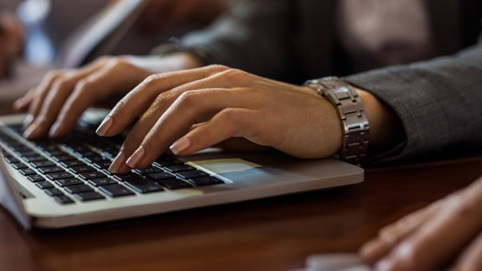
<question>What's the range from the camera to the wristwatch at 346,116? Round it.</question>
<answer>69 cm</answer>
